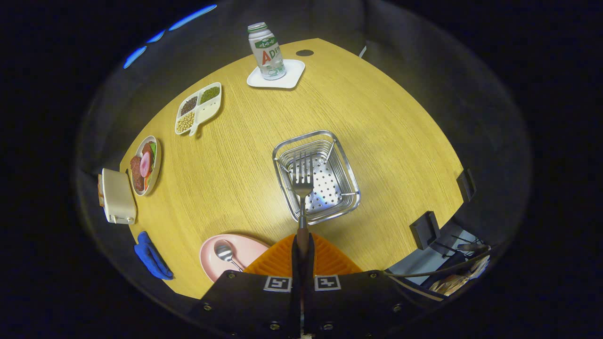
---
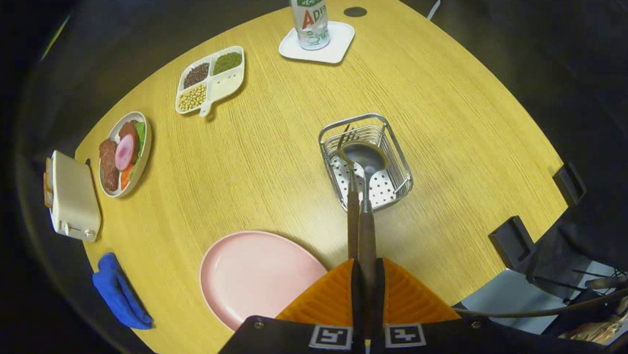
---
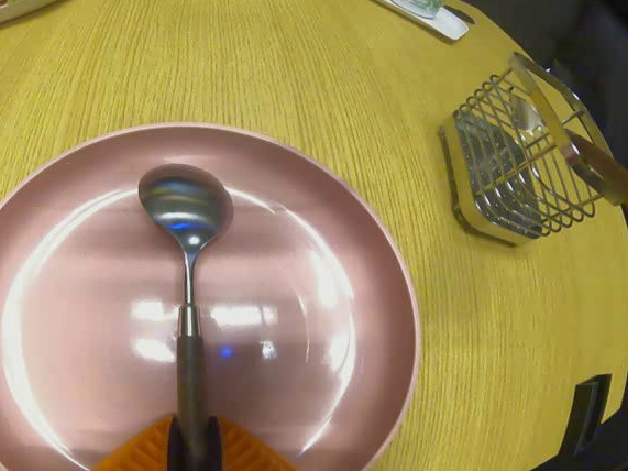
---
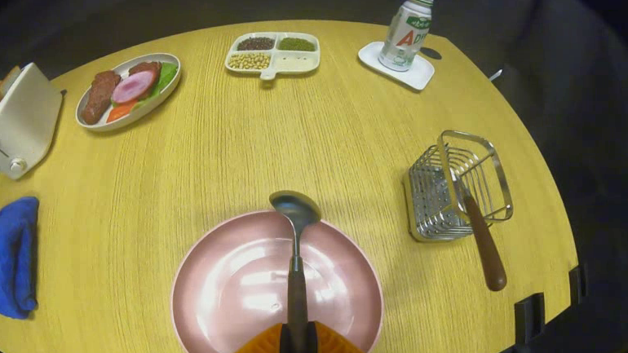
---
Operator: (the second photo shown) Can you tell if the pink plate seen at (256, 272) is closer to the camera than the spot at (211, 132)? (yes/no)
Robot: Yes.
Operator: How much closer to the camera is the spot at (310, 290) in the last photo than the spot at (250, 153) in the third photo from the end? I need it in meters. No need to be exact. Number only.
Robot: 0.13
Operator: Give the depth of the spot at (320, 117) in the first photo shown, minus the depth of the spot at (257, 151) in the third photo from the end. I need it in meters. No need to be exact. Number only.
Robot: -0.07
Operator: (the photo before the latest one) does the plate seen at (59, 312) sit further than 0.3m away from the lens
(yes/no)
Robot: No.
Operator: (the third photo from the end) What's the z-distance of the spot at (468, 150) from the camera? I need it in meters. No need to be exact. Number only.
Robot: 0.30
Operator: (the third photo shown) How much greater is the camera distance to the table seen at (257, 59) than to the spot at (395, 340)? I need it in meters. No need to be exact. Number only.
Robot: 0.07
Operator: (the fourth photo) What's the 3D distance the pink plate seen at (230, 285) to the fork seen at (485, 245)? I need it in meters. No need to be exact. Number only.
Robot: 0.22
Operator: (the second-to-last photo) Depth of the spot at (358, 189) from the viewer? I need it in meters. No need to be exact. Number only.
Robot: 0.20
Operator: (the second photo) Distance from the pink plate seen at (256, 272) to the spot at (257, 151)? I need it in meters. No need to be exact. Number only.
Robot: 0.20
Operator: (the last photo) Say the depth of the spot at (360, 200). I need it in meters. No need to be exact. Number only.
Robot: 0.30
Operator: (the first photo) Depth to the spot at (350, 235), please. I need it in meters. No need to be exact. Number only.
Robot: 0.23
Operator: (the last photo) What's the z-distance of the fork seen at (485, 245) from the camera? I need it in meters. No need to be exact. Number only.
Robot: 0.14
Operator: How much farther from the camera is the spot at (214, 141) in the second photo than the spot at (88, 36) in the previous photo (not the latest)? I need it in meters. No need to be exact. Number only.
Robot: 0.18
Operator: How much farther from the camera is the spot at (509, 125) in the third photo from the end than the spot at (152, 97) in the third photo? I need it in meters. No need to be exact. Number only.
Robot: 0.11
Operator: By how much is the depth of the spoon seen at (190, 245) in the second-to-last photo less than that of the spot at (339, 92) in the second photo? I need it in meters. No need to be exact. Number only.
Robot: 0.23
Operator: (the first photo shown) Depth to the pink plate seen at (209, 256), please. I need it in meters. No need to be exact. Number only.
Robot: 0.21
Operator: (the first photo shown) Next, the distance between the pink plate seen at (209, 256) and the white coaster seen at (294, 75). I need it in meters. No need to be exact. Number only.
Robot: 0.52
